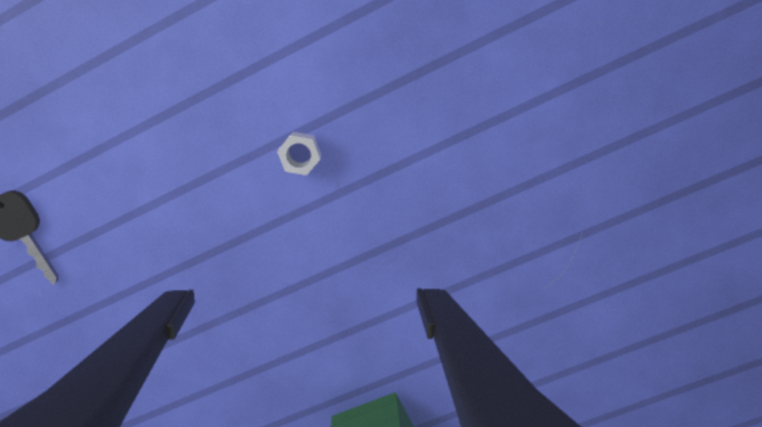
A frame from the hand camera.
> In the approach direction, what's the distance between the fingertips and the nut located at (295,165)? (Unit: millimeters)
~113mm.
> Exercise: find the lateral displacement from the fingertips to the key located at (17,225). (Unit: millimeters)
170mm to the left.
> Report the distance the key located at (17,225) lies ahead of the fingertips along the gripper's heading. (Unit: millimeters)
~121mm.
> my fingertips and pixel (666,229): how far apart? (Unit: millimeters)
~220mm.
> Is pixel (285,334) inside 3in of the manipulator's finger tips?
No.
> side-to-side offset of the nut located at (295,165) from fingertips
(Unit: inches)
0.5in to the left.
